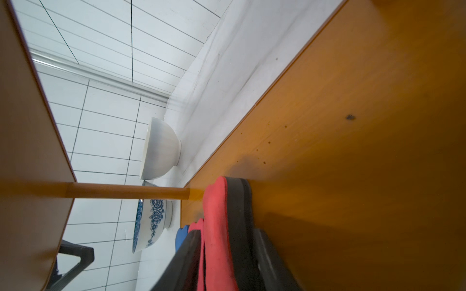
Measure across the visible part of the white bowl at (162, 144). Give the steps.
Real span ≈ 10.2 cm
Edge pixels: (156, 177), (167, 124)
Span in pixels = √((167 − 156)² + (177 − 124)²) = 54 px
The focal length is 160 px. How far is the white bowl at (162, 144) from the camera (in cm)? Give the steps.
Depth = focal length × real span / span in pixels = 160 × 10.2 / 54 = 30.2 cm
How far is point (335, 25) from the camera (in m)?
0.087
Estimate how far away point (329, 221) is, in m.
0.070
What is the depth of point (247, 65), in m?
0.169
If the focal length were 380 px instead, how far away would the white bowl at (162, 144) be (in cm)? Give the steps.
Depth = focal length × real span / span in pixels = 380 × 10.2 / 54 = 71.8 cm
